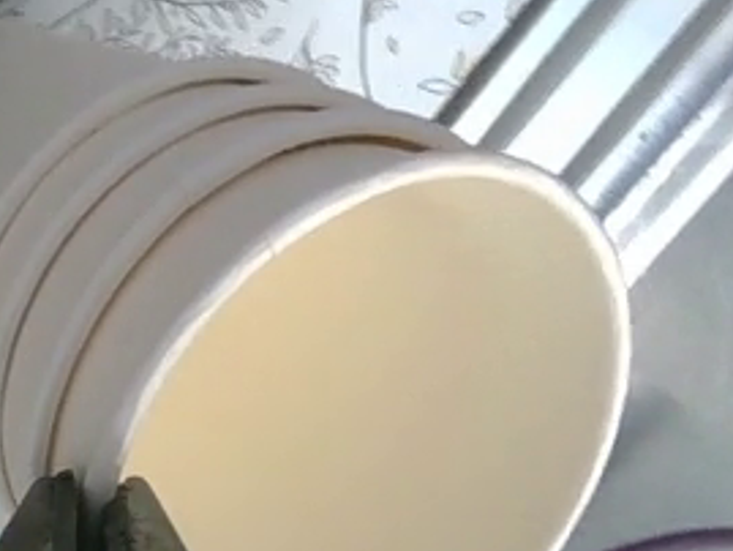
Tell me the distance from the viewpoint to the spot at (260,159).
6.0 inches
i need the depth for the spot at (339,25)
12.4 inches
What depth does the camera see the spot at (423,424) at?
7.8 inches
How far does the camera sit from the spot at (284,298)?
8.1 inches
How far away from the viewer does the spot at (205,295) sit?
5.2 inches
Using depth, how far is the spot at (222,263) from the spot at (284,298)?
2.8 inches
How far into the scene is the spot at (50,287), counting from the camera?
6.1 inches
